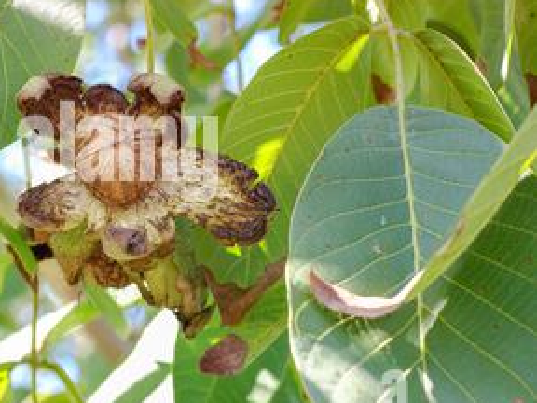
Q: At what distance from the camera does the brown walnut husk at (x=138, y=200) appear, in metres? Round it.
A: 0.74 metres or so.
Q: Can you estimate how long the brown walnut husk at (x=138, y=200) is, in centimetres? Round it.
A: I'd put the brown walnut husk at (x=138, y=200) at 10 centimetres.
